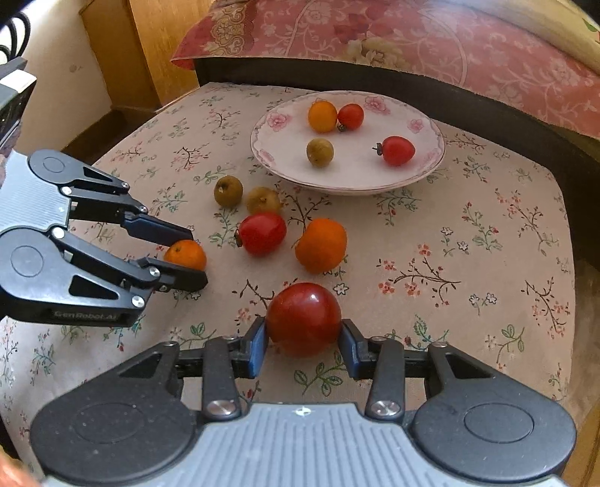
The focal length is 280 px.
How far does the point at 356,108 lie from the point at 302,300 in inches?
9.05

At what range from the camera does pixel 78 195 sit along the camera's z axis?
12.8cm

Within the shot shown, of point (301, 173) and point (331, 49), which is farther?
point (331, 49)

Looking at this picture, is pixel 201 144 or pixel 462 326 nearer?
pixel 462 326

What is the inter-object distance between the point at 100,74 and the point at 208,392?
1313 mm

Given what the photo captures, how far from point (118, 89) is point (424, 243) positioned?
3.812 ft

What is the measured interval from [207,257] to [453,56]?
34.4cm

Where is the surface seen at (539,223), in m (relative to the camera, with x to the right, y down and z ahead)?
(0.227, -0.035, 0.194)

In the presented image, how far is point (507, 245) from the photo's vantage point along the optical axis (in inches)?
7.38

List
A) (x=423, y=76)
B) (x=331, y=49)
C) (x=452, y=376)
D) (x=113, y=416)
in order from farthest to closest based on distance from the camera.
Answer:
(x=331, y=49) → (x=423, y=76) → (x=452, y=376) → (x=113, y=416)

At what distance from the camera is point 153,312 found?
18.7 cm

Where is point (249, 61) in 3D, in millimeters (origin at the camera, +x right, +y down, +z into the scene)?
(-86, -324, 366)

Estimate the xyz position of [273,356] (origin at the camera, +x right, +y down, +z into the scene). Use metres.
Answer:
(-0.018, 0.059, 0.165)

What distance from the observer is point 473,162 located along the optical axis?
9.62 inches

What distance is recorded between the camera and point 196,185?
0.856 feet

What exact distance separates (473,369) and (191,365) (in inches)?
3.64

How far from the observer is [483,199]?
0.217 meters

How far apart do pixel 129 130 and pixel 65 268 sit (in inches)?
46.20

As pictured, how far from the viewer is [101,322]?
0.108 m

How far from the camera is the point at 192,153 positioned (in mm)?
295

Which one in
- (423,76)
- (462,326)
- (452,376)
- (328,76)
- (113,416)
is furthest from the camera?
(328,76)

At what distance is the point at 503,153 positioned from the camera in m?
0.250
